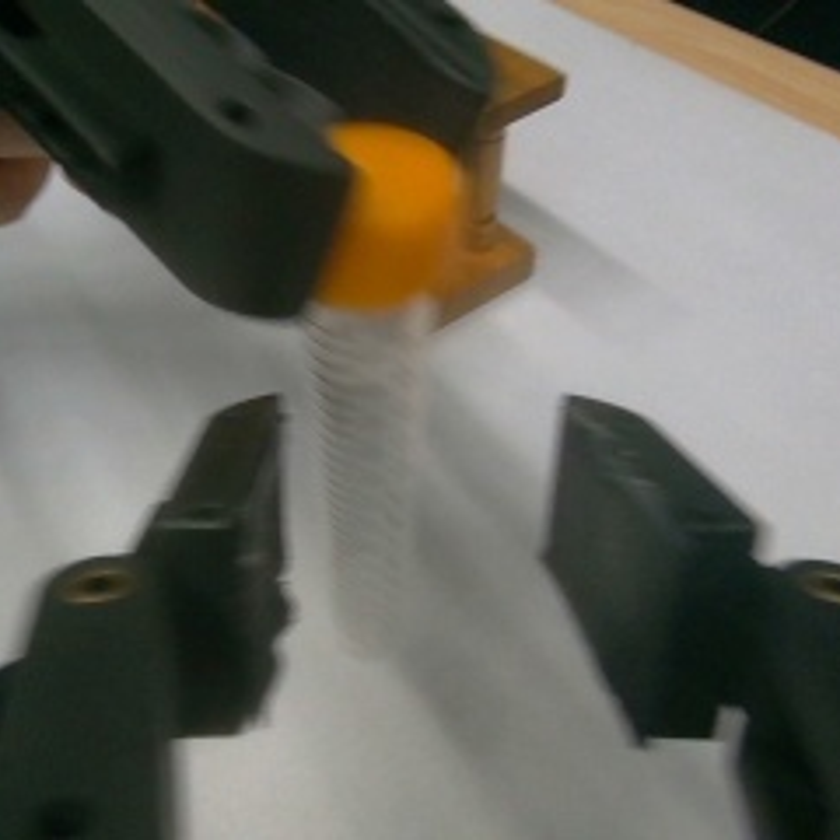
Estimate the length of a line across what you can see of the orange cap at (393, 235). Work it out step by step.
Real size: about 2.0 cm
Edges: (387, 309), (402, 131)
Apparent size = sqrt((402 - 387)^2 + (309 - 131)^2) = 179 px
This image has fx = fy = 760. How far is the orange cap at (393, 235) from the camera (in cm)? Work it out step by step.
Depth = focal length * real size / apparent size = 760 * 2.0 / 179 = 8.5 cm
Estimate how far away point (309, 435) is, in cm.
26.5
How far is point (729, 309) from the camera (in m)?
0.296
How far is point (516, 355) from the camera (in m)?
0.285
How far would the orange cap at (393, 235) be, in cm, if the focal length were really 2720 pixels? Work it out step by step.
Depth = focal length * real size / apparent size = 2720 * 2.0 / 179 = 30.4 cm
